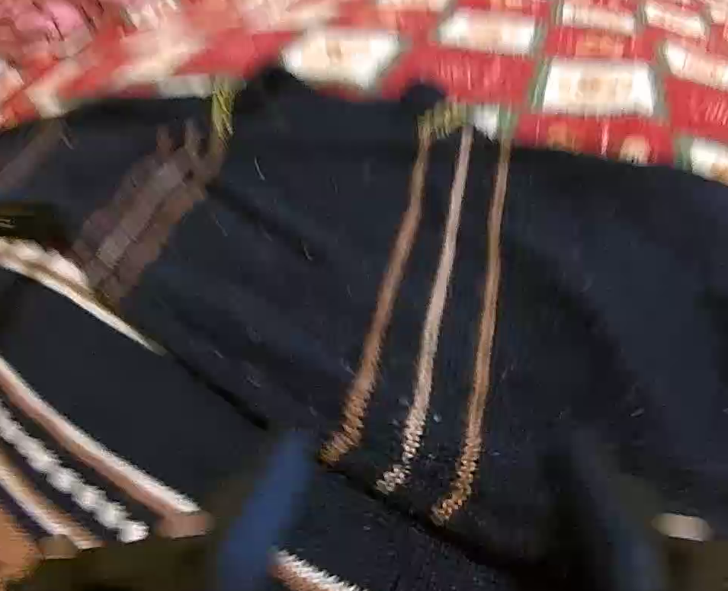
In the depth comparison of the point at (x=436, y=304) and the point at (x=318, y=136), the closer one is the point at (x=436, y=304).
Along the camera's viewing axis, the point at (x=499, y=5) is 15.0in out.
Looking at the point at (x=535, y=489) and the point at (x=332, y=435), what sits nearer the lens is the point at (x=535, y=489).
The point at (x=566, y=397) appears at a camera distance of 4.9in.
